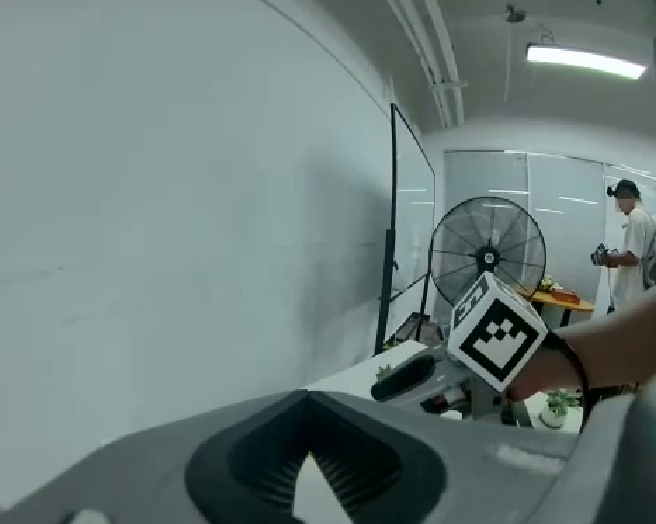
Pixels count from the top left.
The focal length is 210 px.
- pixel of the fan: <488, 257>
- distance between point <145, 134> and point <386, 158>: 1570 mm
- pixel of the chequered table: Chequered table not visible
